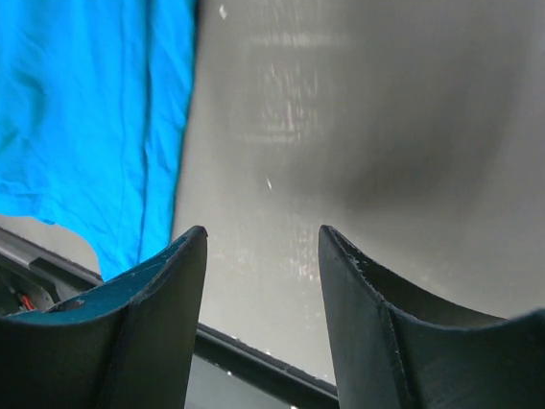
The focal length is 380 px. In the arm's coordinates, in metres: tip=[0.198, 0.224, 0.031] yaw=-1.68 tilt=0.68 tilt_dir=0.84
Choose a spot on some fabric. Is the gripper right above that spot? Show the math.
Fabric: at (82, 30)
Where the gripper would land: (289, 208)
Gap right in the image ≈ -0.096 m
Gap up in the image ≈ 0.069 m
Image right, in the arm's axes = (cos(yaw), sin(yaw)) = (cos(-1.68), sin(-1.68)) = (-0.109, -0.994)
Image up, in the arm's axes = (-sin(yaw), cos(yaw)) = (0.994, -0.109)
Move = gap right × image right + gap up × image up = -0.096 × (-0.109, -0.994) + 0.069 × (0.994, -0.109) = (0.079, 0.088) m
New position = tip + move = (0.198, 0.224) + (0.079, 0.088) = (0.277, 0.312) m
Distance to move = √(0.079² + 0.088²) = 0.118 m
Lined up (within 0.02 m)? 0.118 ≥ 0.02, so no
